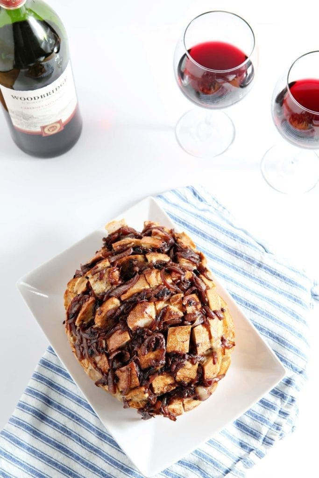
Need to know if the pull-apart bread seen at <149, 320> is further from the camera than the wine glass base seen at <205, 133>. No
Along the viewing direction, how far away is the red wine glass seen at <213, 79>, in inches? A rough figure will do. 37in
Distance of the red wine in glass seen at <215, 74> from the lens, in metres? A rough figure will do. 0.93m
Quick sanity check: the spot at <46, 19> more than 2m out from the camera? No
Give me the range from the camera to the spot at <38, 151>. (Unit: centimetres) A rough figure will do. 104cm
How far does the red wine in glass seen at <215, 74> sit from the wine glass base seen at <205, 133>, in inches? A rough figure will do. 6in
